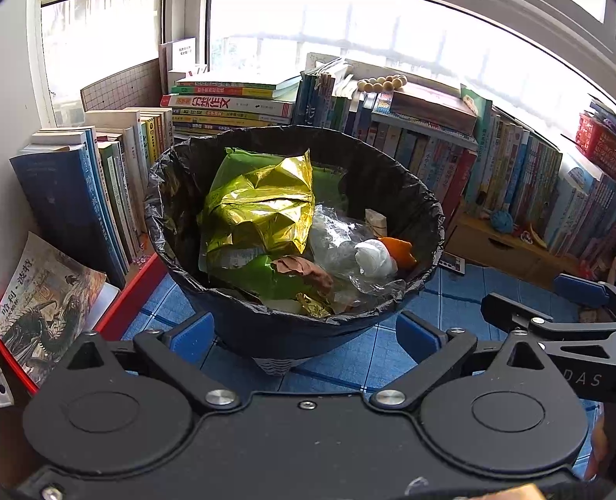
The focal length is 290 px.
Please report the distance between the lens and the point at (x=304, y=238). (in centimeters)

The depth is 25.5 centimeters.

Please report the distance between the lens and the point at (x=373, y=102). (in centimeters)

The depth is 46.7 centimeters.

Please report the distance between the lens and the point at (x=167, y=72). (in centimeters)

The depth is 55.9 centimeters.

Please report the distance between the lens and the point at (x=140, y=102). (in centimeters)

The depth is 55.6 centimeters.

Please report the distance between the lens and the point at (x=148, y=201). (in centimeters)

The depth is 22.6 centimeters.

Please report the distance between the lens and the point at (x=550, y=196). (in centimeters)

The depth is 46.0 centimeters.

